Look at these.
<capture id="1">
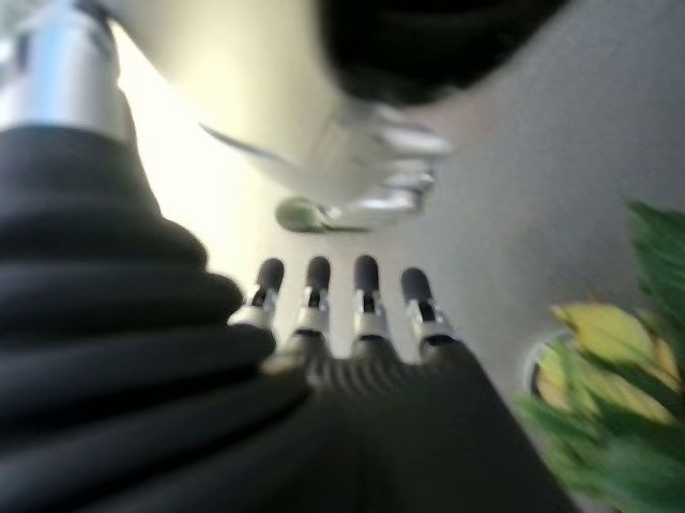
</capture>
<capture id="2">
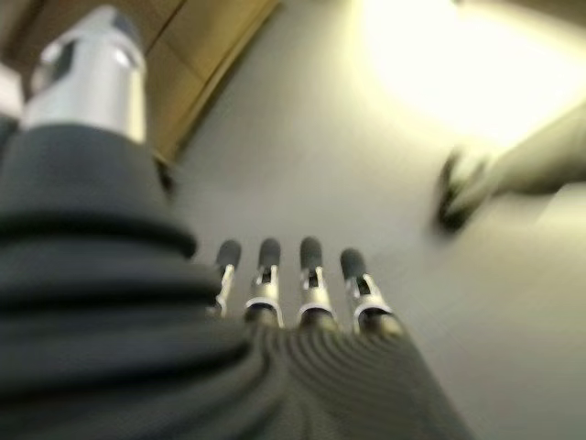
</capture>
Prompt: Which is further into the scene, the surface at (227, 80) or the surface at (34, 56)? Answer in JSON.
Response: {"answer": "surface at (227, 80)"}

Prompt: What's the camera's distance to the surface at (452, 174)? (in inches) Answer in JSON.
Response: {"answer_in": 17.3}

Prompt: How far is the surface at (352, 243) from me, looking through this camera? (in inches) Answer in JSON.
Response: {"answer_in": 19.1}

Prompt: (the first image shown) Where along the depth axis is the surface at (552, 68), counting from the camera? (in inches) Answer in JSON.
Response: {"answer_in": 21.9}

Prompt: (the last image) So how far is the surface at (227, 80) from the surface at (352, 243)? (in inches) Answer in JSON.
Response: {"answer_in": 16.8}

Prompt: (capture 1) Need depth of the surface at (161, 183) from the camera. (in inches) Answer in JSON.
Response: {"answer_in": 21.9}

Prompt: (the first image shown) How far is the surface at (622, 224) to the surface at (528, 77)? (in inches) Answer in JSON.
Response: {"answer_in": 12.7}

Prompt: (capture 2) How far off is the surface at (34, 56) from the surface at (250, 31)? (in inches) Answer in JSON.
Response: {"answer_in": 15.0}

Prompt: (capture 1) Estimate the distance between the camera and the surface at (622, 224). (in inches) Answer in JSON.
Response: {"answer_in": 23.1}

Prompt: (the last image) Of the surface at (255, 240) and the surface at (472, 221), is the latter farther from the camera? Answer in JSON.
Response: {"answer": false}

